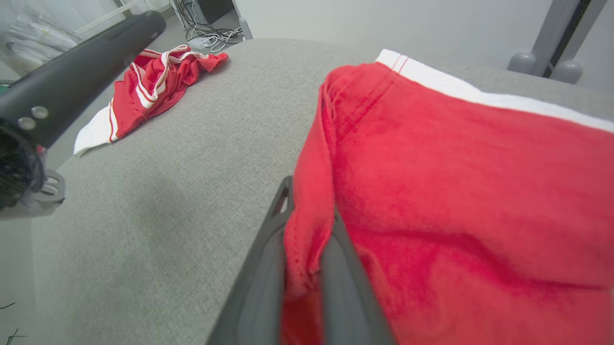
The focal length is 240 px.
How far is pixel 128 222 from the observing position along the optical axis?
8.51 inches

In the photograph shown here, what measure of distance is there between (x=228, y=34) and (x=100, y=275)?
65.03 inches

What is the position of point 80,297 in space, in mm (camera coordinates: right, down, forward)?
(-186, 107, 183)

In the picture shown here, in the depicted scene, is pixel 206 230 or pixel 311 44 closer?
pixel 206 230

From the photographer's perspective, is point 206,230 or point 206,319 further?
point 206,230

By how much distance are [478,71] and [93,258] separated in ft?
1.38

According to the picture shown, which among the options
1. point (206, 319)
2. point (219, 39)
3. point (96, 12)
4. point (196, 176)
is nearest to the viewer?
point (206, 319)

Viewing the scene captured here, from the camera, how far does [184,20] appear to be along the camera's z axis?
1.83m

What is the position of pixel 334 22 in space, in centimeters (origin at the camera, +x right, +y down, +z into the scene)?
(8.5, -42.6, 67.2)

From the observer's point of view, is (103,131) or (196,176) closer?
(196,176)

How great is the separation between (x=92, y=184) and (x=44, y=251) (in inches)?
3.29

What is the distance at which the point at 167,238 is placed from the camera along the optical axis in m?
0.19

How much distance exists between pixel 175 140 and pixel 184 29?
2183 mm

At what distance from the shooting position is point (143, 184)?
0.24 meters

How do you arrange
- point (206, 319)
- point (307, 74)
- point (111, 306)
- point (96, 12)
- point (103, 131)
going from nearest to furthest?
point (206, 319) < point (111, 306) < point (307, 74) < point (103, 131) < point (96, 12)

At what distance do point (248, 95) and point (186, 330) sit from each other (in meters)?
0.25

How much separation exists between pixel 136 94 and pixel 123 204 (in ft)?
0.60

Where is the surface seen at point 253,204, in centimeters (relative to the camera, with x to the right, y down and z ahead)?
(-4.1, 2.8, 18.5)

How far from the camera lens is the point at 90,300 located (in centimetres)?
17.9

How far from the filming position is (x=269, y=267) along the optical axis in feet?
0.21

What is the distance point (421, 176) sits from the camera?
4.90 inches

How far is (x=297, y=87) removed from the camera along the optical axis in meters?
0.28

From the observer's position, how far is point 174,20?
7.294ft
